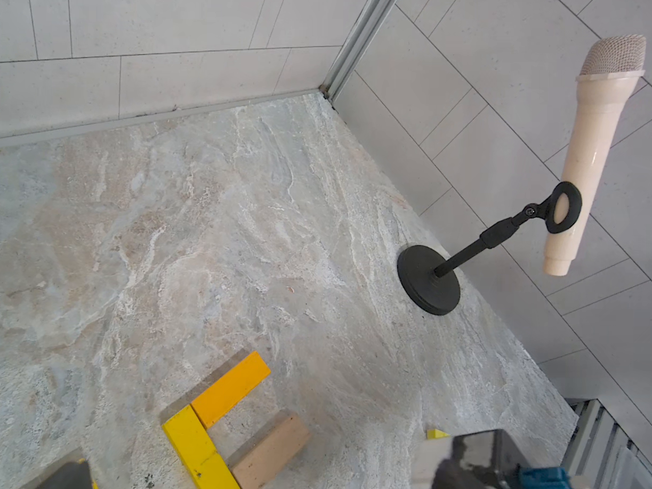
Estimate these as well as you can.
The distance from the camera to the point at [475, 470] is 17.7 centimetres.
The distance from the camera to the point at [394, 219] is 65.8 centimetres.
The distance from the camera to the point at [474, 45] is 63.7 centimetres.
The distance from the camera to the point at [506, 251] is 69.5 centimetres.
The distance from the camera to the point at [557, 3] is 56.8 centimetres.
The distance from the camera to the point at [133, 63] is 43.8 centimetres.
